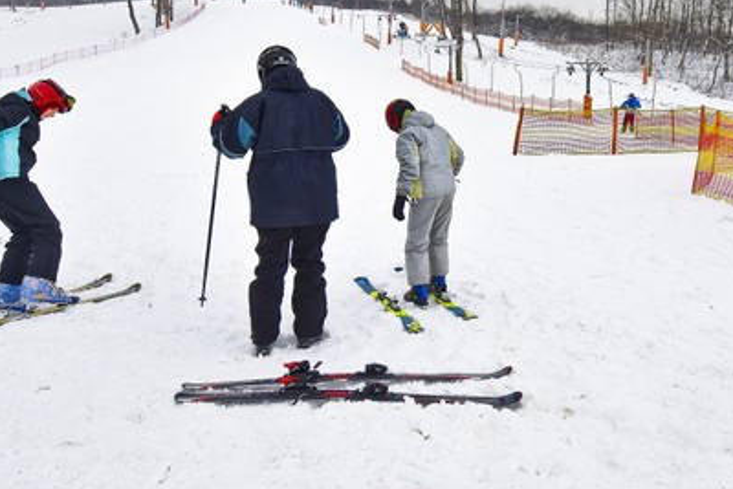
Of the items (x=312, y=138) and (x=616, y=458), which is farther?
(x=312, y=138)

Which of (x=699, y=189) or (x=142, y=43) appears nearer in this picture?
(x=699, y=189)

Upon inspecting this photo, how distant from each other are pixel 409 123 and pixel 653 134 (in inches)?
574

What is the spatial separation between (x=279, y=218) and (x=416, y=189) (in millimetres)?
1215

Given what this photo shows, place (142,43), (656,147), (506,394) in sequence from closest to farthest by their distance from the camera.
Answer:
(506,394) → (656,147) → (142,43)

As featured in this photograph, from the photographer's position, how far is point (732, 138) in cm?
999

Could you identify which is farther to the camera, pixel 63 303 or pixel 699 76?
pixel 699 76

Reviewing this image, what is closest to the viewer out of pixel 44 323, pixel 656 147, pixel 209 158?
pixel 44 323

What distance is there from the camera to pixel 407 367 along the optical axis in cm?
408

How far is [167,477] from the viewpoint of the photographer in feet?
10.1

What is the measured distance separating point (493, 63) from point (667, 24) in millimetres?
19571

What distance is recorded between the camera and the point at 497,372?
377cm

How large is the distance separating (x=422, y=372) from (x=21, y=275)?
362 centimetres

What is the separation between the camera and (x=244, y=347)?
15.4ft

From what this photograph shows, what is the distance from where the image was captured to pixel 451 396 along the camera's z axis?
11.6 feet

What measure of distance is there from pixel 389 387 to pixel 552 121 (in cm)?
1625

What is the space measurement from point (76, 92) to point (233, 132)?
76.4 feet

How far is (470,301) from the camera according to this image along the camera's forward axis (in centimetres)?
524

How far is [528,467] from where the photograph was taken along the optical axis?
9.45 ft

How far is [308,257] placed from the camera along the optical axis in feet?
14.5

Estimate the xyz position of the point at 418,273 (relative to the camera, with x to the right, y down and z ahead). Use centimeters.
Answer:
(47, 24, 513)

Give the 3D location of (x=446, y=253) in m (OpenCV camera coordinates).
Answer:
(0.70, 0.07, 5.17)

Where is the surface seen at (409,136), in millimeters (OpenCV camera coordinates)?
(375, -885, 4938)
